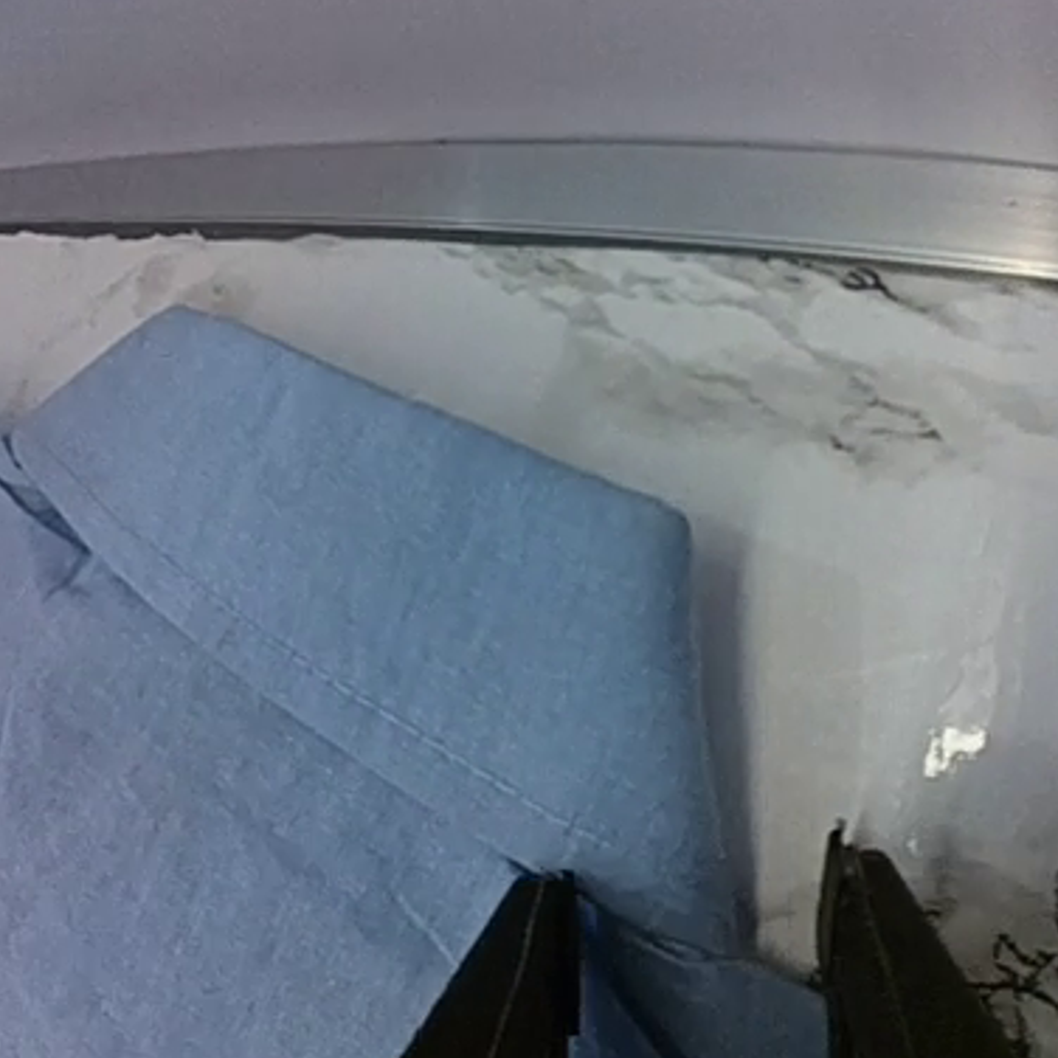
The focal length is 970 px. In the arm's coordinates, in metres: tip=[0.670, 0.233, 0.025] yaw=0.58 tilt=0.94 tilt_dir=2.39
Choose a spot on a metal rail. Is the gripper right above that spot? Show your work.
Metal rail: at (699, 189)
Going straight down, the gripper lands at: (689, 912)
Offset right in the picture ≈ -0.002 m
Offset up in the picture ≈ 0.108 m
Picture right, in the arm's axes = (cos(yaw), sin(yaw)) = (cos(0.58), sin(0.58)) = (0.836, 0.548)
Picture up, in the arm's axes = (-sin(yaw), cos(yaw)) = (-0.548, 0.836)
Move = offset right * picture right + offset up * picture up = -0.002 * (0.836, 0.548) + 0.108 * (-0.548, 0.836) = (-0.061, 0.089) m
New position = tip + move = (0.670, 0.233) + (-0.061, 0.089) = (0.609, 0.322) m
Distance to move = sqrt((-0.061)^2 + 0.089^2) = 0.108 m
Lined up (within 0.02 m)? 0.108 >= 0.02, so no
